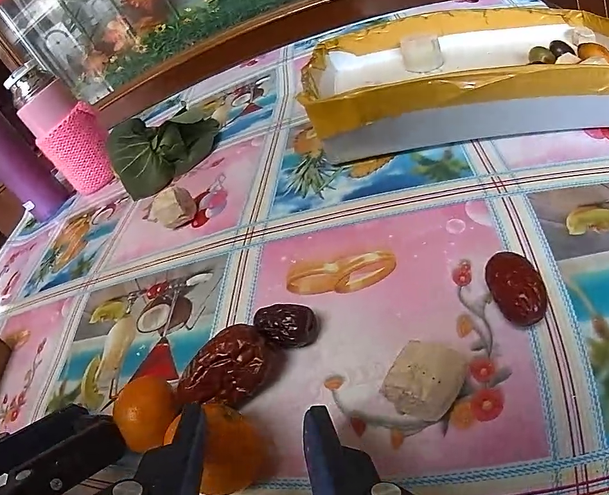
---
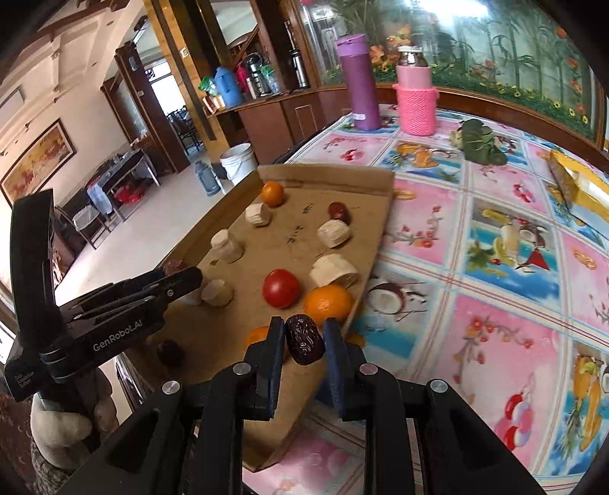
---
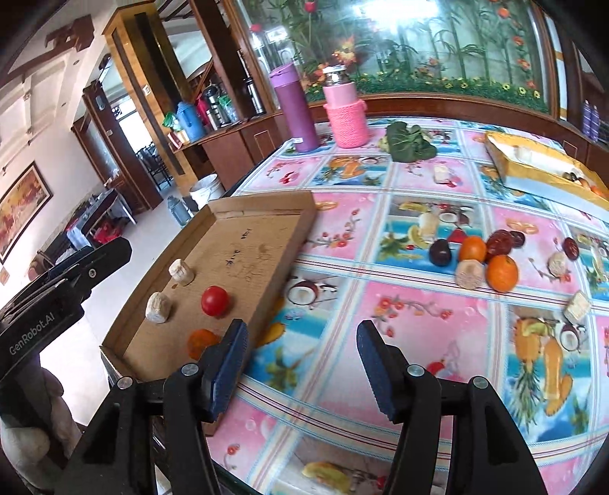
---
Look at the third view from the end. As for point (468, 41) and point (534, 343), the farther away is point (468, 41).
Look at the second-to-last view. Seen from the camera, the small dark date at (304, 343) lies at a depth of 11.6 centimetres.
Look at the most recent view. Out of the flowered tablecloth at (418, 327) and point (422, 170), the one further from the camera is point (422, 170).
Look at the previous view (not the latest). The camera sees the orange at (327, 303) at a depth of 15.7 centimetres.
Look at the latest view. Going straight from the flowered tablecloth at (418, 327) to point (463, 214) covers 16.8 centimetres.
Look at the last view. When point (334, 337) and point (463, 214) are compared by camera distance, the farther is point (463, 214).
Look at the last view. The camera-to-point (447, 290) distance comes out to 18.6 centimetres.
